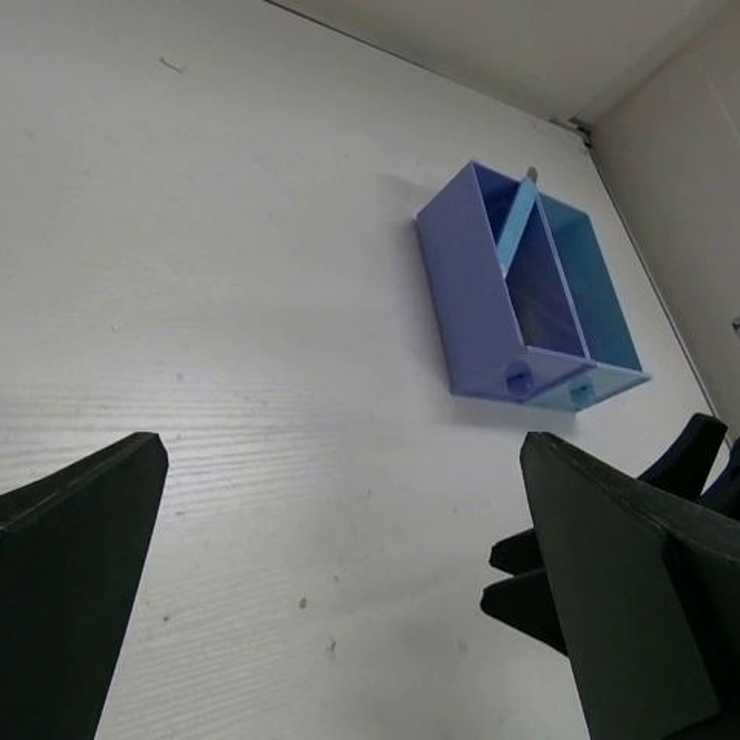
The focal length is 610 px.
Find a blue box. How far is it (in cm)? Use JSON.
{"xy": [537, 335], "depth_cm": 47.6}
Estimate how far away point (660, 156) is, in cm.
79.1
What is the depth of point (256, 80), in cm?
46.8
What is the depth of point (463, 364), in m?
0.440
